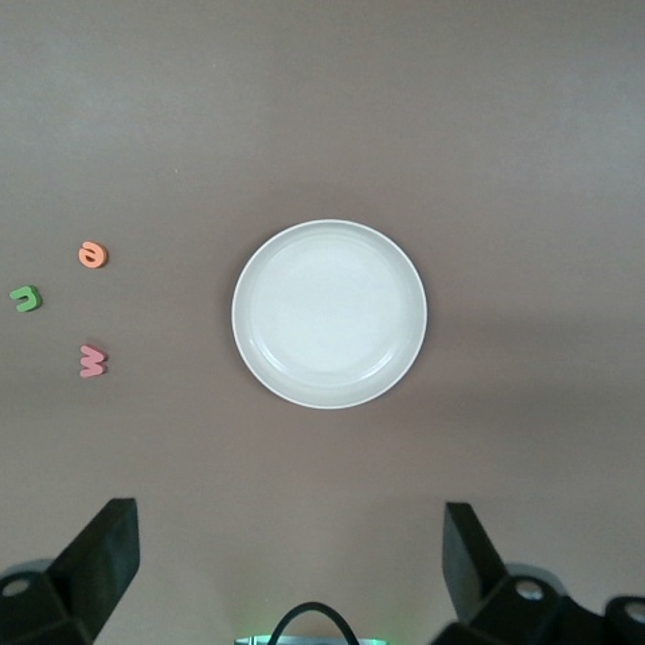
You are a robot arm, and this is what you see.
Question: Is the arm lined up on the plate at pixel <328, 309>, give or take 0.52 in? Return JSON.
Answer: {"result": false}

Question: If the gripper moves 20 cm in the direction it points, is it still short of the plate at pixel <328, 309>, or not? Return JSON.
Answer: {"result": true}

